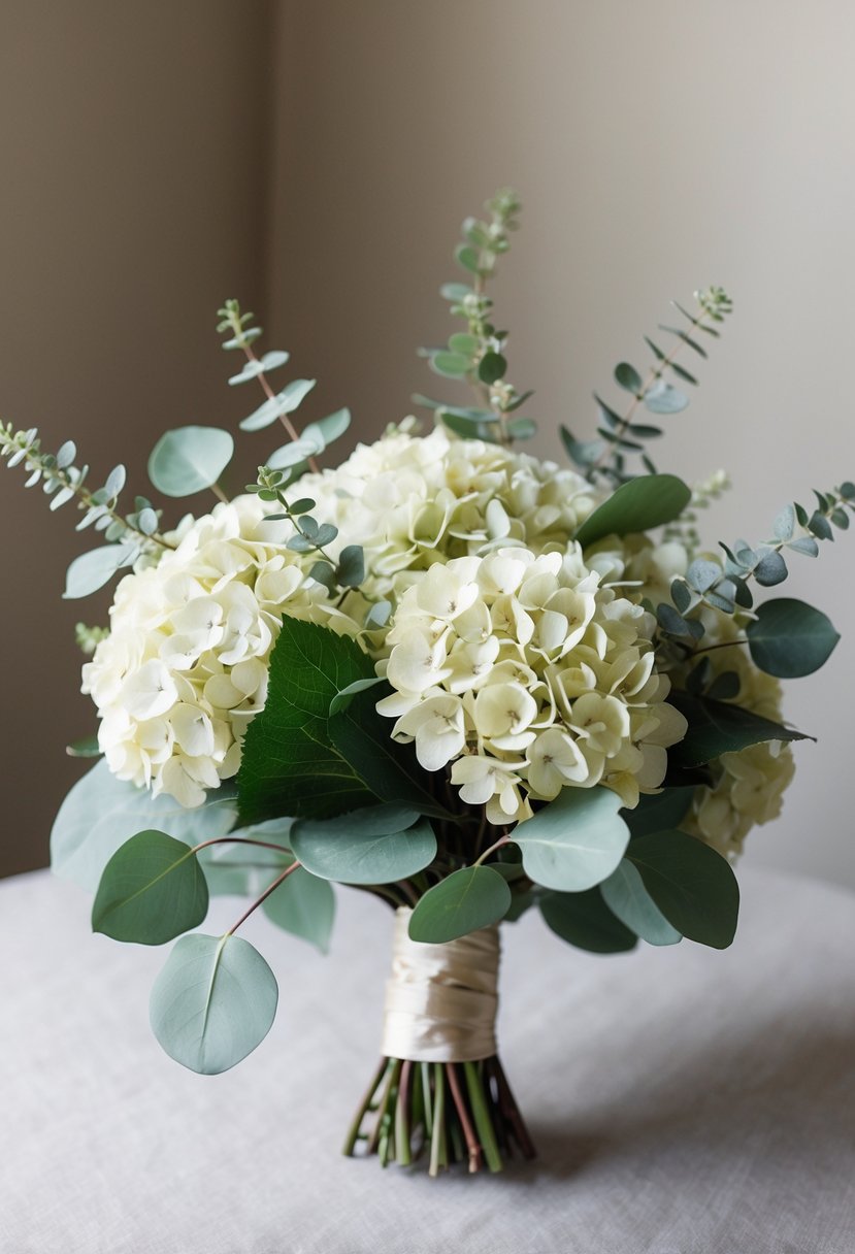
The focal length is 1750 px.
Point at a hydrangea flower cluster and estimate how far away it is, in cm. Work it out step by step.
Pixel: (528, 681)
Edges: (397, 616), (663, 749)
Apparent size = √((663 - 397)² + (749 - 616)²) = 297 px
Real size ≈ 13.2 cm
Depth = focal length · real size / apparent size = 1750 · 13.2 / 297 = 77.8 cm
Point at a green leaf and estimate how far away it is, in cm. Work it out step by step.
Pixel: (302, 729)
Edges: (290, 812), (318, 626)
Apparent size = √((318 - 290)² + (812 - 626)²) = 188 px
Real size ≈ 8.5 cm
Depth = focal length · real size / apparent size = 1750 · 8.5 / 188 = 79.1 cm
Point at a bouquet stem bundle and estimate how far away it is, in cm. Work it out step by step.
Pixel: (441, 1115)
Edges: (356, 1113), (524, 1122)
Apparent size = √((524 - 356)² + (1122 - 1113)²) = 168 px
Real size ≈ 8.8 cm
Depth = focal length · real size / apparent size = 1750 · 8.8 / 168 = 91.7 cm
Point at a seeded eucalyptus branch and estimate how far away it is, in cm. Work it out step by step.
Pixel: (481, 334)
Edges: (478, 436), (495, 193)
Apparent size = √((495 - 478)² + (436 - 193)²) = 244 px
Real size ≈ 13.4 cm
Depth = focal length · real size / apparent size = 1750 · 13.4 / 244 = 96.1 cm
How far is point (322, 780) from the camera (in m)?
0.822
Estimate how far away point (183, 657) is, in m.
0.797
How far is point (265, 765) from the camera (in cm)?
79.9
